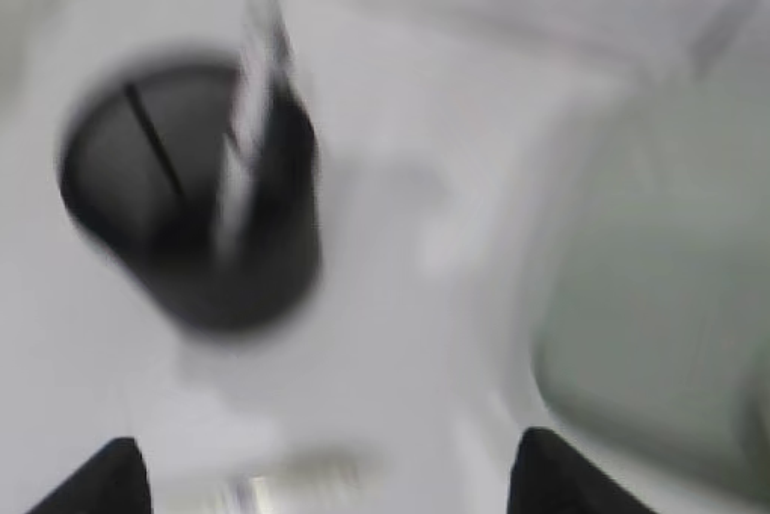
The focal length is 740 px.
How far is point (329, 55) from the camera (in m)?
0.360
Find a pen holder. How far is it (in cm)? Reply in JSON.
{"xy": [145, 147], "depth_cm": 27.2}
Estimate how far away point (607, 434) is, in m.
0.312
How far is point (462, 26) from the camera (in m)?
0.361
